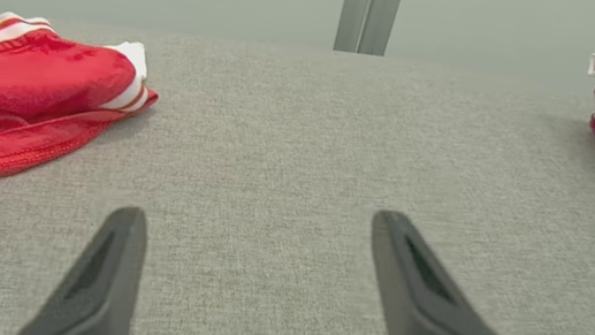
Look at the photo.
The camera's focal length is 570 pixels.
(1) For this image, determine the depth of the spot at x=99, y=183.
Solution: 26.7 cm
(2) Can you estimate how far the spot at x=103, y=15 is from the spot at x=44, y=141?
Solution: 53.7 cm
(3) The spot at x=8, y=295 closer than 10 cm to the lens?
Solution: no
